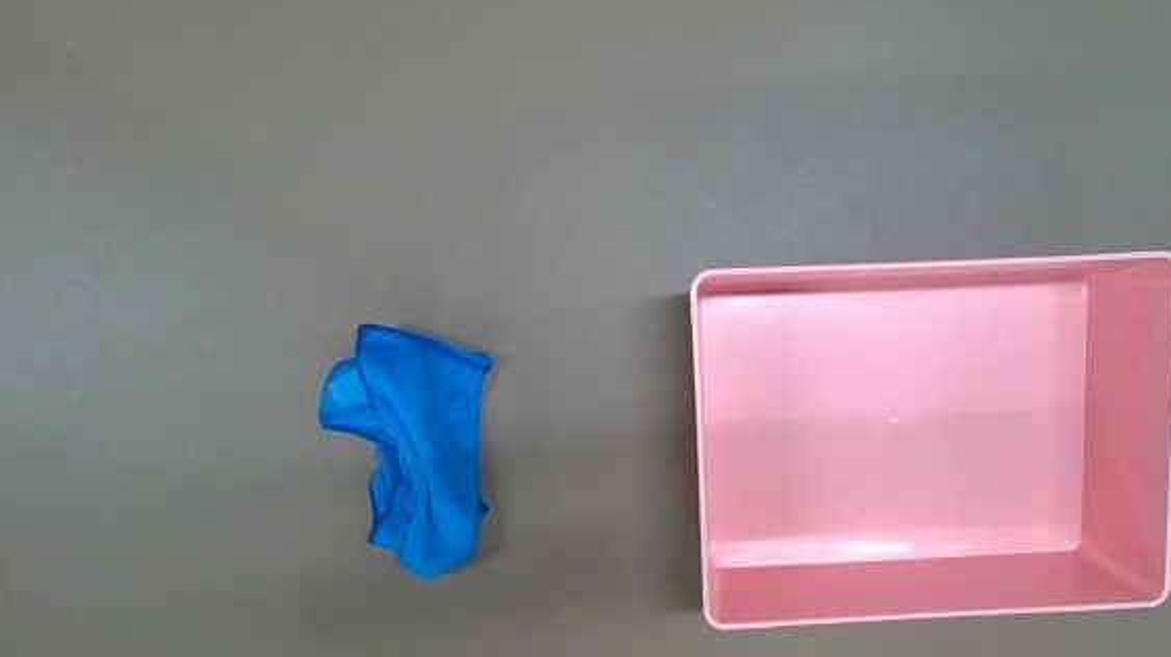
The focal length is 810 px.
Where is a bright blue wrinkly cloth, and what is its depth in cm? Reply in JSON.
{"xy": [408, 391], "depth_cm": 58.9}
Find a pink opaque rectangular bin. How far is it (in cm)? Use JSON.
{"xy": [937, 439], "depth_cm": 62.1}
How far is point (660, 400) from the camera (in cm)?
61.9
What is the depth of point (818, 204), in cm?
60.0
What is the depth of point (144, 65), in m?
0.582
